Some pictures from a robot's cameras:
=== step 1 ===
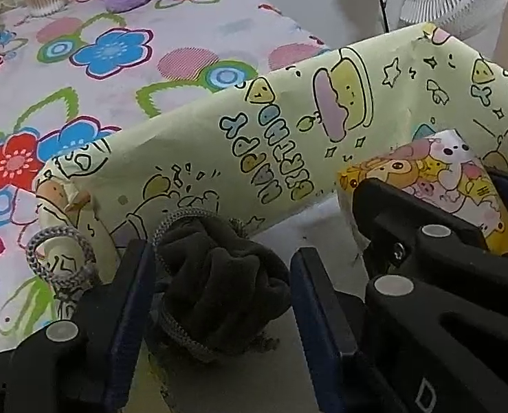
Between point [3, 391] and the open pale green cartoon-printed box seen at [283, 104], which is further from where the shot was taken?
the open pale green cartoon-printed box seen at [283, 104]
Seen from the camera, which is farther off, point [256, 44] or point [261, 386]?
point [256, 44]
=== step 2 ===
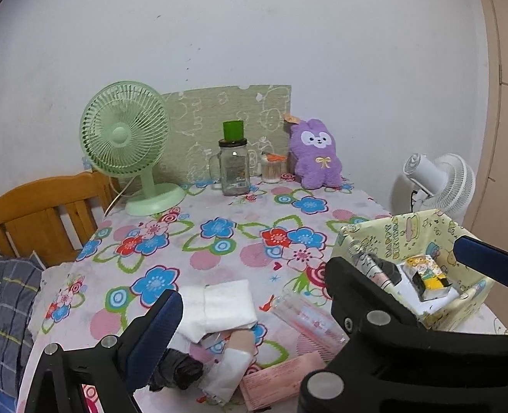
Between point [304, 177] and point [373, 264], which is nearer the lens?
point [373, 264]
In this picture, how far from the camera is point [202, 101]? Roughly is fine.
0.63 meters
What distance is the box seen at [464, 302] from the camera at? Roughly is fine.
0.14 meters
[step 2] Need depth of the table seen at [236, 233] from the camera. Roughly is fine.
0.45 meters
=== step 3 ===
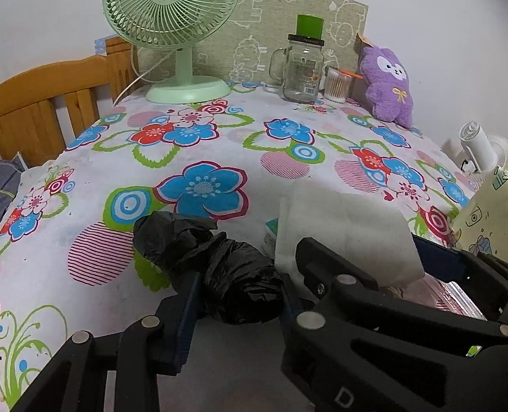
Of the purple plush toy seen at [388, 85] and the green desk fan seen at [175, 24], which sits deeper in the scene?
the purple plush toy
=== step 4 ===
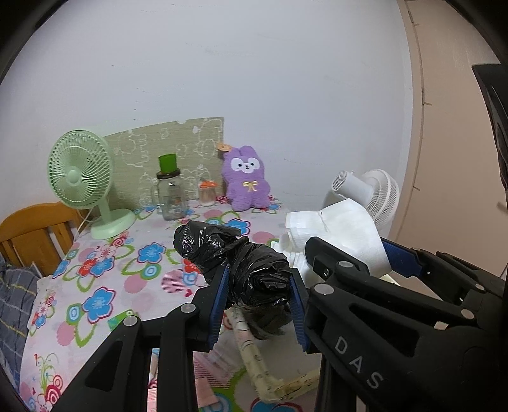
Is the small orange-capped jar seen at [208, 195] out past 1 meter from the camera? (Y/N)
N
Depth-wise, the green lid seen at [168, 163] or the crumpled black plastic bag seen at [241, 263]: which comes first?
the crumpled black plastic bag
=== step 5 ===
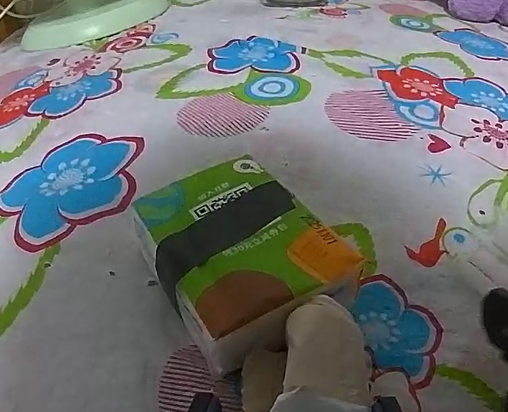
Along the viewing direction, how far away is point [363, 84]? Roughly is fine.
0.28 meters
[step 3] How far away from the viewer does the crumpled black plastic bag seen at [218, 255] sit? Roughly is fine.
0.12 meters
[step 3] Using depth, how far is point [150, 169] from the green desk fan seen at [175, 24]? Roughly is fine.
0.24 meters
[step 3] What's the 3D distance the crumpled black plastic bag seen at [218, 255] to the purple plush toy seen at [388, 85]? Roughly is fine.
0.53 meters
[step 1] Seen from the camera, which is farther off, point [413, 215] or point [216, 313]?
point [216, 313]
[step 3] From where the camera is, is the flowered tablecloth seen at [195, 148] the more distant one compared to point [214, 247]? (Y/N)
Y
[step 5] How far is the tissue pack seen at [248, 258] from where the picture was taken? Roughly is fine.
0.13 meters
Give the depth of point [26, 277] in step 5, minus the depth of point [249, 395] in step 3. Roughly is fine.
0.07 meters
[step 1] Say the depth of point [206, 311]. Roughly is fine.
0.15 meters
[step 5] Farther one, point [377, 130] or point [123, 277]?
point [377, 130]
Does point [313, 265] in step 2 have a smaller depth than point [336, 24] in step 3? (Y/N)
Y
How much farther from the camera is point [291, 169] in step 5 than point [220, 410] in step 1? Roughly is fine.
0.04 meters
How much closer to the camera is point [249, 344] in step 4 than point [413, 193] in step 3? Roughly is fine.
0.10 meters
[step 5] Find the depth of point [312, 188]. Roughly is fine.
0.20 meters
